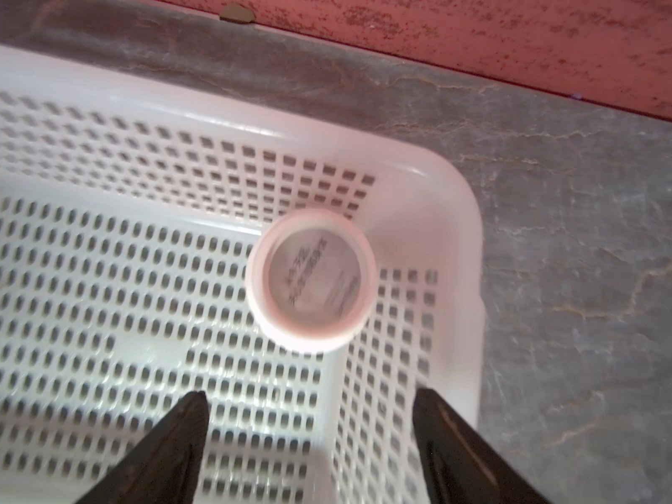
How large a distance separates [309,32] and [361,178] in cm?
20.1

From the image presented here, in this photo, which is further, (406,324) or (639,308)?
(639,308)

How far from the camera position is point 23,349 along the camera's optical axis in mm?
177

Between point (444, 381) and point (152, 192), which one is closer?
point (444, 381)

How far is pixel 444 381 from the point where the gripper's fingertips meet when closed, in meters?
0.072

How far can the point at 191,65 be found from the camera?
0.731 feet

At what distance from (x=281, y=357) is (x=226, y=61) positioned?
232 millimetres

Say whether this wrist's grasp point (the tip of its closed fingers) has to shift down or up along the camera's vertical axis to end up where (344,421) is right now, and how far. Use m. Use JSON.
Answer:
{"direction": "down", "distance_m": 0.061}

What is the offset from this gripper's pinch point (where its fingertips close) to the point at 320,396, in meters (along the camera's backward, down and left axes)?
(-0.121, 0.053, 0.003)

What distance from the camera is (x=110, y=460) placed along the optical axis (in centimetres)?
18.3

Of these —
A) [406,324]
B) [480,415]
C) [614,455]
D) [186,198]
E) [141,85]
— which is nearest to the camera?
[141,85]

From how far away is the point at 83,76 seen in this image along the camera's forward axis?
11.0 centimetres

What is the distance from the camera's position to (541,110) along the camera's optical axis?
11.21 inches

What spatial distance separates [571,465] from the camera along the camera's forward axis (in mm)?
261

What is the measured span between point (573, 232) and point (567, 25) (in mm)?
160

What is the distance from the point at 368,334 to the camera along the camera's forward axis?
7.57 inches

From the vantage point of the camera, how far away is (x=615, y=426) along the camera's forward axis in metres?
0.273

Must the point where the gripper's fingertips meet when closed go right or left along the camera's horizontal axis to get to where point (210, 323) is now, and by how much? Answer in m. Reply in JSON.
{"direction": "left", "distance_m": 0.085}

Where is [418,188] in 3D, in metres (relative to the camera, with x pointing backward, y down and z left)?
(-0.144, -0.029, -0.040)

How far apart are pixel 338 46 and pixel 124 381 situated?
1.010 feet

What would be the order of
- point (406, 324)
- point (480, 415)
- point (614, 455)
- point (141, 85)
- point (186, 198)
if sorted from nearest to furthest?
point (141, 85) < point (406, 324) < point (186, 198) < point (480, 415) < point (614, 455)

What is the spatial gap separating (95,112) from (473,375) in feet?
0.684

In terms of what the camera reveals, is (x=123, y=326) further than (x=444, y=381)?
Yes

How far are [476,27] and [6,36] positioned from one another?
0.385 metres

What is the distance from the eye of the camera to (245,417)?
0.677ft

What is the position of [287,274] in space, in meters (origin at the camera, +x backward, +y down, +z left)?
(-0.146, 0.011, 0.026)

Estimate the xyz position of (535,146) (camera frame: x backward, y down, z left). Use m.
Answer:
(-0.280, -0.090, -0.181)
